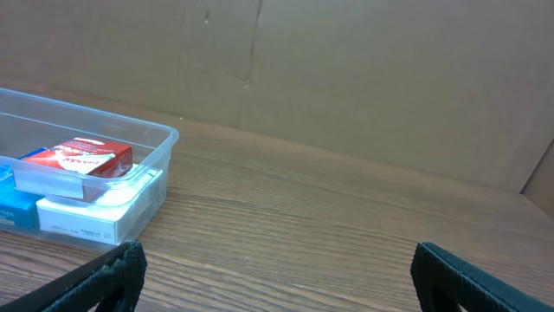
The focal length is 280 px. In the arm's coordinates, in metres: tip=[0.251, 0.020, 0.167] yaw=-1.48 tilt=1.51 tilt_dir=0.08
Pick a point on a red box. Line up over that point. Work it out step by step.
Red box: at (82, 158)
Spot straight below the gripper: below the image
Error right in the image ≈ -0.189 m
Error up in the image ≈ 0.193 m
Image right, in the arm's axes = (cos(yaw), sin(yaw)) = (cos(-1.48), sin(-1.48)) = (0.091, -0.996)
Image up, in the arm's axes = (-sin(yaw), cos(yaw)) = (0.996, 0.091)
Move = error right × image right + error up × image up = -0.189 × (0.091, -0.996) + 0.193 × (0.996, 0.091) = (0.175, 0.206) m
Goal = tip + move = (0.251, 0.020) + (0.175, 0.206) = (0.426, 0.226) m
Length of the move = √(0.175² + 0.206²) = 0.270 m
Lined up before moving (within 0.02 m)? 0.270 ≥ 0.02, so no
